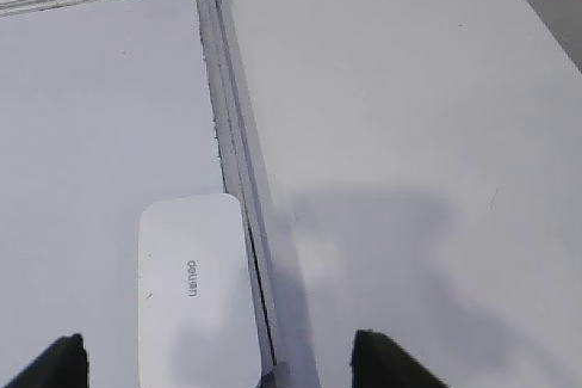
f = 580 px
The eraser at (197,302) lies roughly 6.7 in from the fingertips.
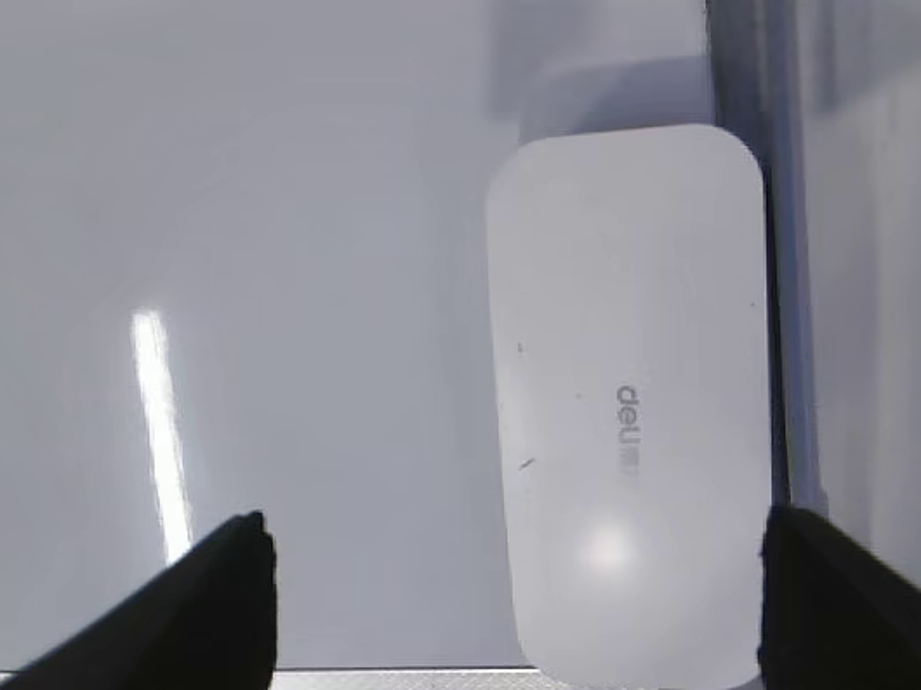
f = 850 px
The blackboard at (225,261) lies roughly 6.2 in from the fingertips.
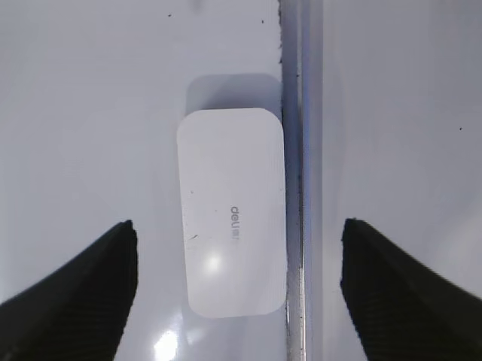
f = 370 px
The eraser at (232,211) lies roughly 4.7 in from the fingertips.
